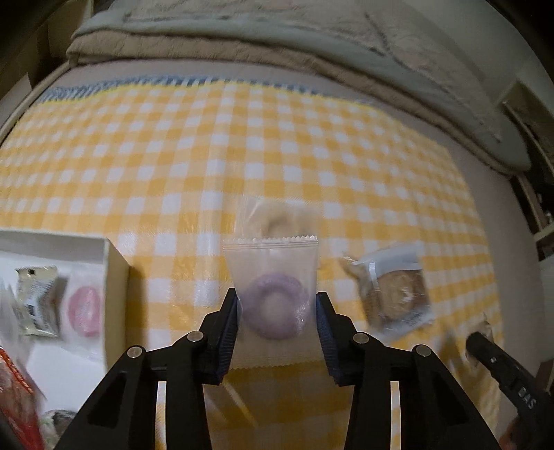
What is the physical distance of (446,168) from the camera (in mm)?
284

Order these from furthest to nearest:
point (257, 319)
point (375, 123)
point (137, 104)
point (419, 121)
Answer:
point (419, 121), point (375, 123), point (137, 104), point (257, 319)

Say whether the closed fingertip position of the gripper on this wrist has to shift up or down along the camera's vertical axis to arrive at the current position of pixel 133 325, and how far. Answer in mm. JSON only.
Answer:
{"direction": "down", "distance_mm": 28}

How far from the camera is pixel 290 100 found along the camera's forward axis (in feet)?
0.816

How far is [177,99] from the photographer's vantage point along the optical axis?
21.7cm

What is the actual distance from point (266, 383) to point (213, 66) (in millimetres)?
445

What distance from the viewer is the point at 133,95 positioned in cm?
20.7

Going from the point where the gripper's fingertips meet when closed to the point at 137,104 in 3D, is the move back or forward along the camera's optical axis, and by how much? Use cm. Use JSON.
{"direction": "forward", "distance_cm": 7.3}

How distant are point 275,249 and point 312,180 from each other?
117mm

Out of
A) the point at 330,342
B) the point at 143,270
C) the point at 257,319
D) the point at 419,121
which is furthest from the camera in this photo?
the point at 419,121

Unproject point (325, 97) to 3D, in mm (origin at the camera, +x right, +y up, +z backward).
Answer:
(77, 221, -268)

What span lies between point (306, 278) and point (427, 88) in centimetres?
61.1

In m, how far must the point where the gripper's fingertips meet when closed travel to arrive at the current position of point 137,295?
0.107

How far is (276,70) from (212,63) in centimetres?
12.0

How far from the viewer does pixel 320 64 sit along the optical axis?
0.333 m

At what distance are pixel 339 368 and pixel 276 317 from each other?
47mm

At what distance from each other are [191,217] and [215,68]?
0.984 ft

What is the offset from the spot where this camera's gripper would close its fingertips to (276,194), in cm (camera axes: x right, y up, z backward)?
(0.1, 7.9, -6.3)

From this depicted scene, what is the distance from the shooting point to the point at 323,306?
0.333ft

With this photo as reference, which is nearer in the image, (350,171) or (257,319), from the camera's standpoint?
(257,319)

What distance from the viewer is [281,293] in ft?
0.365

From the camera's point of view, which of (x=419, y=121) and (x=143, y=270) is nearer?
(x=143, y=270)

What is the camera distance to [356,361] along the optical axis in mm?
66

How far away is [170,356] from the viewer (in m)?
0.062

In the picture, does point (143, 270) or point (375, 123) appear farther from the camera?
point (375, 123)

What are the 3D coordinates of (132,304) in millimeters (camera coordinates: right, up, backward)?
(-110, -47, -137)

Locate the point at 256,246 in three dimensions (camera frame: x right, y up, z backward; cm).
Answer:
(-1.0, -0.2, -11.4)
